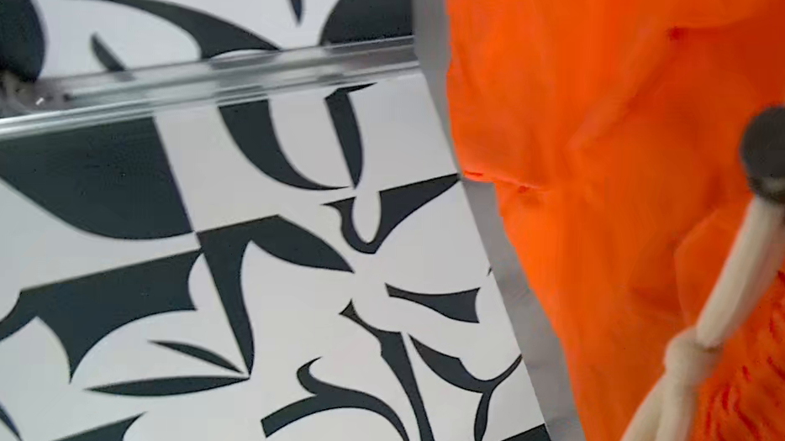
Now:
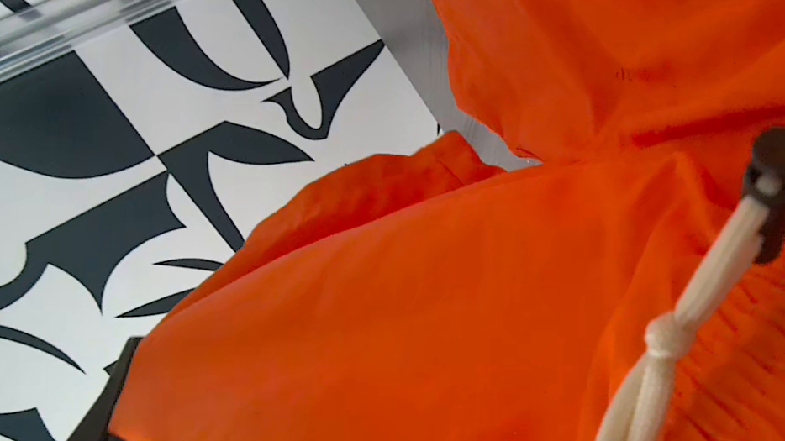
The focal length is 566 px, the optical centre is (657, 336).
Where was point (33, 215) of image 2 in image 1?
[41, 264]
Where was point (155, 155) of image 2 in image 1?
[194, 232]
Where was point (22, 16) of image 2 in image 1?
[114, 77]
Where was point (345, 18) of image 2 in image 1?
[429, 147]
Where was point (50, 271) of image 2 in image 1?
[33, 325]
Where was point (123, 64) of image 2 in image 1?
[196, 140]
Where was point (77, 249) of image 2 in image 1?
[73, 308]
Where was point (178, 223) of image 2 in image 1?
[190, 306]
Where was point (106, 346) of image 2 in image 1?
[61, 419]
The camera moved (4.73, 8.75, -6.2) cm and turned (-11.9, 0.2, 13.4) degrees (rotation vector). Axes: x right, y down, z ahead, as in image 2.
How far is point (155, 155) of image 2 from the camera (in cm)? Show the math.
Match in image 1: (194, 232)
Lens distortion: small, but non-square pixels can throw off triangulation
Depth ≈ 67.0 cm
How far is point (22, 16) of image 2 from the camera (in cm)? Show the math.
Match in image 1: (114, 77)
Lens distortion: small, but non-square pixels can throw off triangulation
Depth ≈ 60.4 cm
